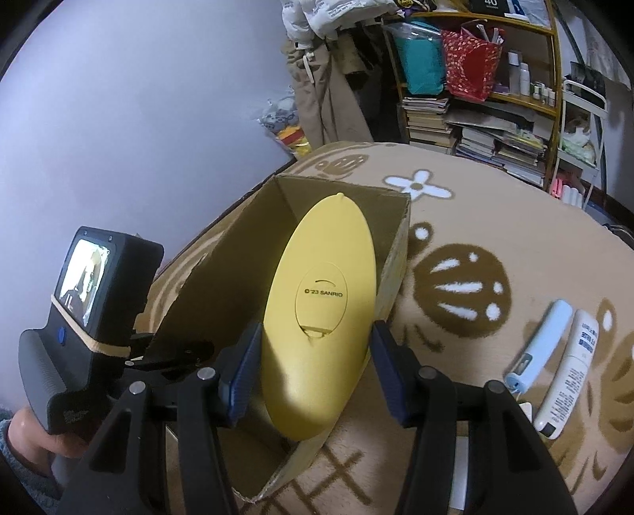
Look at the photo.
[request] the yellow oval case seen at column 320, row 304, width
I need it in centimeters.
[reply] 5.4 cm
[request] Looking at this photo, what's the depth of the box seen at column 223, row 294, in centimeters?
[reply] 22.9 cm
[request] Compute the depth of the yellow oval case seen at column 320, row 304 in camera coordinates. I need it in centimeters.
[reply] 11.5 cm
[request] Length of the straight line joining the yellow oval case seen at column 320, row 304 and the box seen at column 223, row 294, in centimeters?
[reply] 14.8 cm
